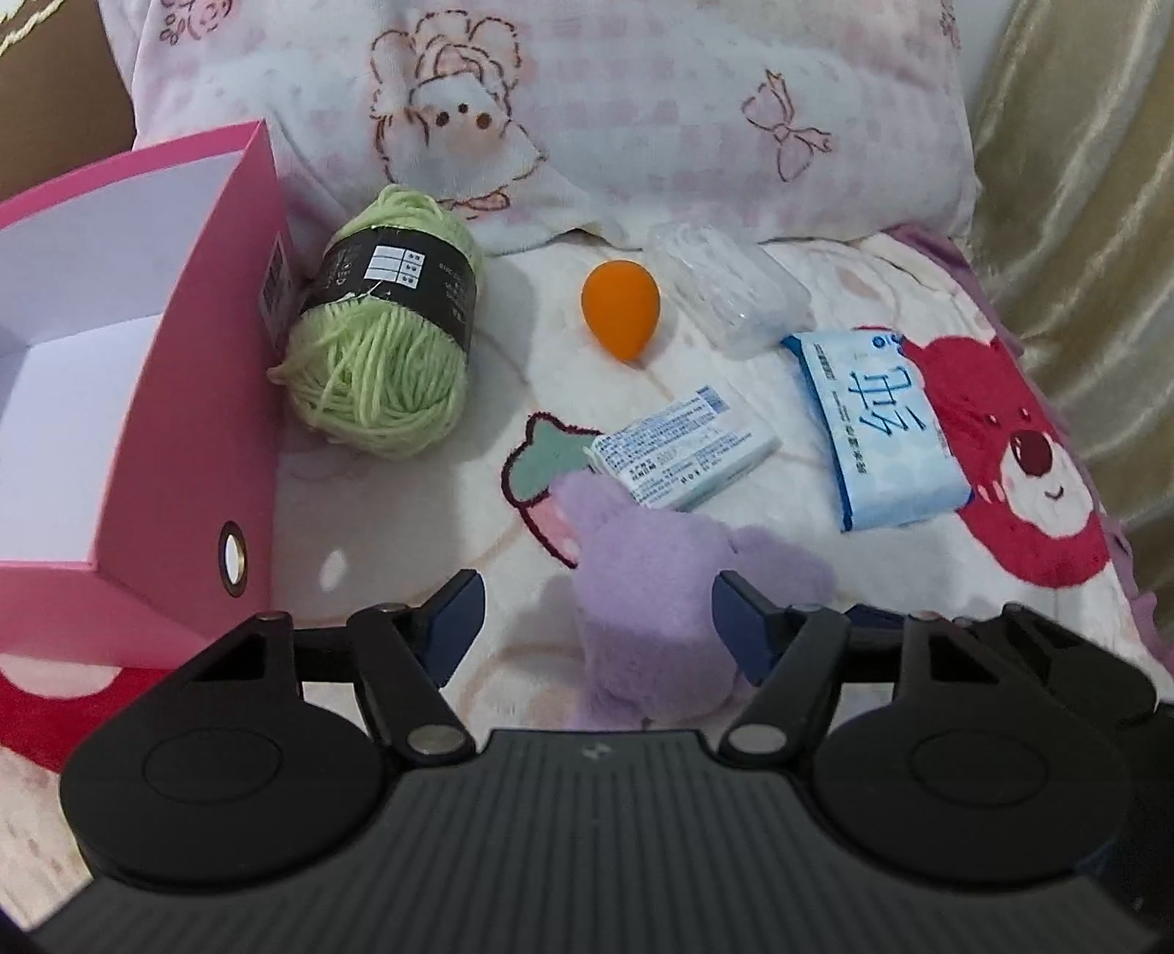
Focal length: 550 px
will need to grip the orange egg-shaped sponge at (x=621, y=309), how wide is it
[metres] 0.040 metres
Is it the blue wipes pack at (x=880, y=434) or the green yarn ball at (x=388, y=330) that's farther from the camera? the blue wipes pack
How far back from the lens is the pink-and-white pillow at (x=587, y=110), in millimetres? 238 millimetres
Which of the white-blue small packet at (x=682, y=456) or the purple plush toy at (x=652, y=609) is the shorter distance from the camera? the purple plush toy
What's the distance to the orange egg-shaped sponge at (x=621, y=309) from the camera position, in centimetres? 23.4 centimetres
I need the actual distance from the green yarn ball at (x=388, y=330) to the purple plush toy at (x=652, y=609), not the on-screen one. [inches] 5.0 inches
